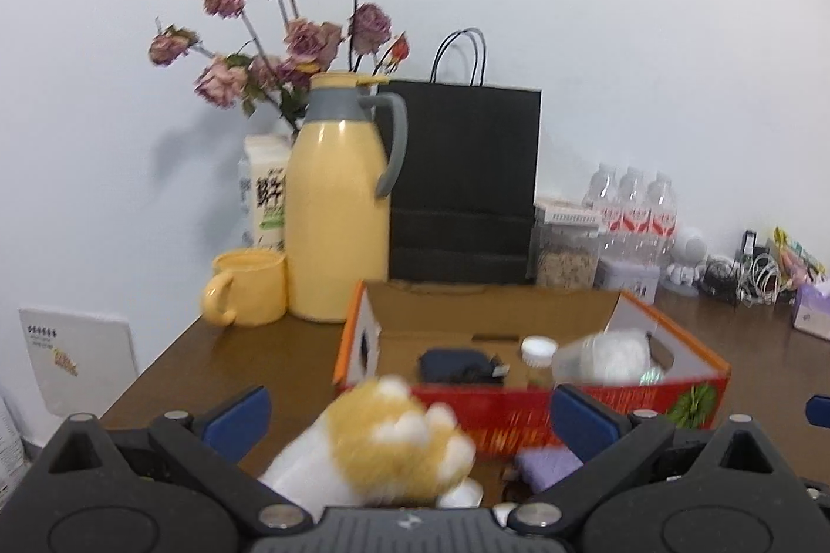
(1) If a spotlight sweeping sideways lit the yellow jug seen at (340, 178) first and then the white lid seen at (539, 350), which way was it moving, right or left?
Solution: Right
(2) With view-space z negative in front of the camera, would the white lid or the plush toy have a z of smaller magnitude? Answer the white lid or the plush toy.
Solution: The plush toy
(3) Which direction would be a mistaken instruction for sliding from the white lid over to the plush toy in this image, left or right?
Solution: Right
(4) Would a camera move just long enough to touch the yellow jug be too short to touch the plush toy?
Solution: No
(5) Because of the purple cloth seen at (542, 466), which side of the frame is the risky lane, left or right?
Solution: Right
